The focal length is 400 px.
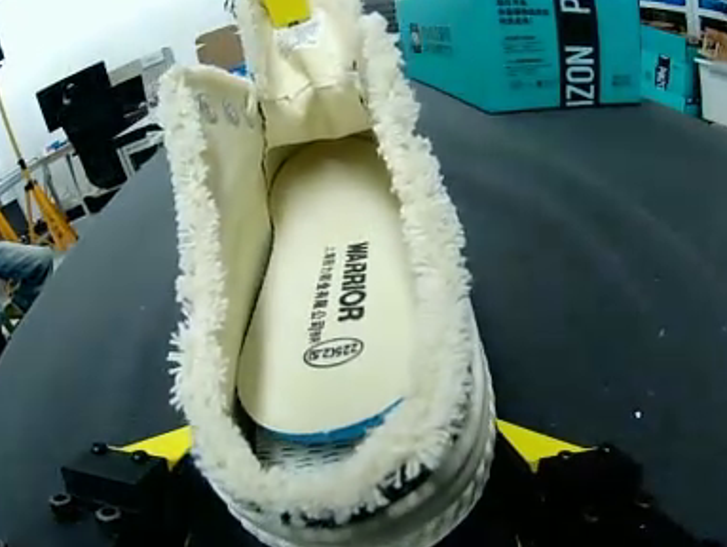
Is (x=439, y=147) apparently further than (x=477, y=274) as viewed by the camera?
Yes

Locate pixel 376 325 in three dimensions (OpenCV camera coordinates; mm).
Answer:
(3, 11, 87)

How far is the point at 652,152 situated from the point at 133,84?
3.314 m

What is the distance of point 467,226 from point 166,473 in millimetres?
176

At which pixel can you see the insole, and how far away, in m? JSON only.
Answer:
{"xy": [325, 299], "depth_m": 0.099}

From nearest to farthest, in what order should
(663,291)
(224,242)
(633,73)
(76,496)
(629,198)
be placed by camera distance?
1. (76,496)
2. (224,242)
3. (663,291)
4. (629,198)
5. (633,73)

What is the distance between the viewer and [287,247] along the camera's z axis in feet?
0.391

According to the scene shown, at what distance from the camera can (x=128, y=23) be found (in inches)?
94.50

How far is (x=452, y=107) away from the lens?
416mm

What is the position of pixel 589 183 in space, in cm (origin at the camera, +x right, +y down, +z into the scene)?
(14.6, -5.8, 22.4)

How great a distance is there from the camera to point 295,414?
0.248ft

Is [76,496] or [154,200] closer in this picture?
[76,496]

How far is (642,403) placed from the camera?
0.101 metres

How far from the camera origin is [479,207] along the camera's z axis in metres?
0.217

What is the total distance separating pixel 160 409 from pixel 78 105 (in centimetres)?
293.2

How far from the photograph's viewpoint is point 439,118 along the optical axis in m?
0.386

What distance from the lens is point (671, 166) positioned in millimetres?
234

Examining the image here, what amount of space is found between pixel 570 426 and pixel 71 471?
0.432ft
